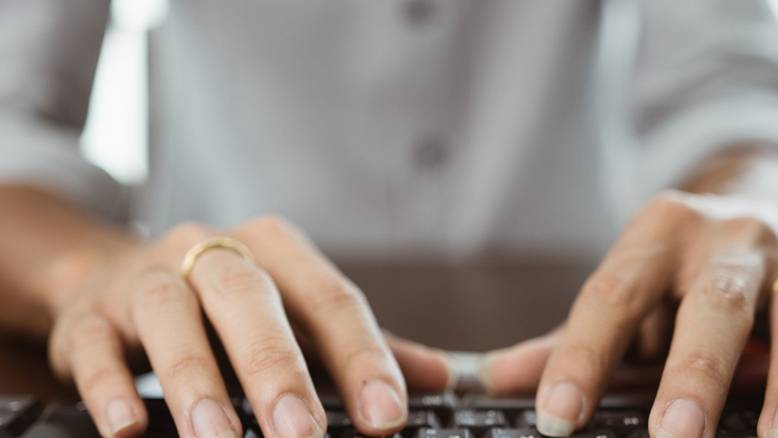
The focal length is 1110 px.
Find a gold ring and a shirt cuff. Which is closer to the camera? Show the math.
Gold ring: at (209, 245), depth ≈ 33.4 cm
Shirt cuff: at (0, 166), depth ≈ 48.0 cm
Comparison: 33.4 < 48.0
Closer to the camera: gold ring
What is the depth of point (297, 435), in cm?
26.3
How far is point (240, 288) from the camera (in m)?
0.310
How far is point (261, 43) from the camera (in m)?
0.588
